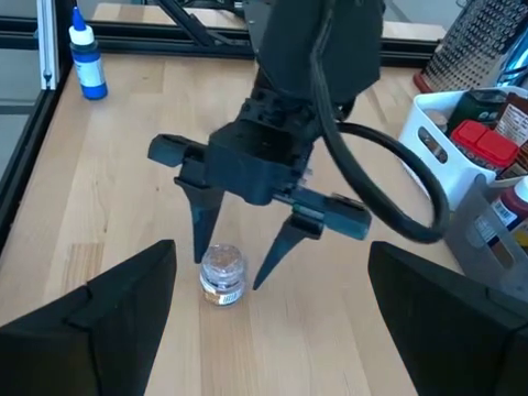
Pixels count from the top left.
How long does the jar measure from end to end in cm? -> My estimate is 5.6 centimeters.
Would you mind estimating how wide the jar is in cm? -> I'd put it at 3.7 centimeters.
